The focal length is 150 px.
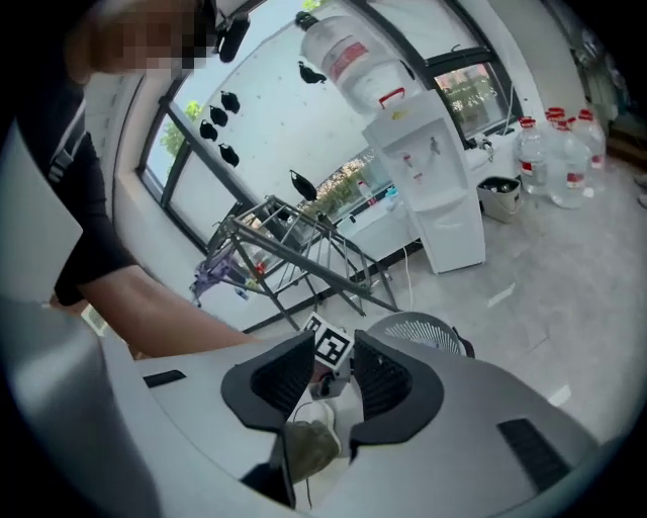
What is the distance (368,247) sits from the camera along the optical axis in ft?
3.414

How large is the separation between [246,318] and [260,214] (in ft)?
4.274

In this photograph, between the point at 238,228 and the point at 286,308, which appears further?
the point at 286,308

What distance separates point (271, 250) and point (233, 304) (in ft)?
4.868

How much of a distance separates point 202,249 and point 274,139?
4.622 feet

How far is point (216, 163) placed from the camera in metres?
0.966

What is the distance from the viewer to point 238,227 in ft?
1.605

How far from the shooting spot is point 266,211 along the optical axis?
4.075ft

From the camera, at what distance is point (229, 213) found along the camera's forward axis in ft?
4.040

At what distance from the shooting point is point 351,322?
975 millimetres

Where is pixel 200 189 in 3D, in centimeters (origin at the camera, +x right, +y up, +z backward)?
(-127.3, 65.7, -113.1)

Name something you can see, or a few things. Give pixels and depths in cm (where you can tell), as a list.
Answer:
- basket (424, 330): 46.0 cm
- purple cloth (216, 270): 69.1 cm
- white water dispenser (432, 191)

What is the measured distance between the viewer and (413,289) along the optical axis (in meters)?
0.838

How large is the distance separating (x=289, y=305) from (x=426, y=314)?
126.6 centimetres

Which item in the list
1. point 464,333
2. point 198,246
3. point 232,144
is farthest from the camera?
point 198,246

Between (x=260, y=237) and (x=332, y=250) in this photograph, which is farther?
(x=332, y=250)

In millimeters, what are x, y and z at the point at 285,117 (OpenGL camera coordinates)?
(-348, 1036, -869)

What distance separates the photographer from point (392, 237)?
98.9 cm
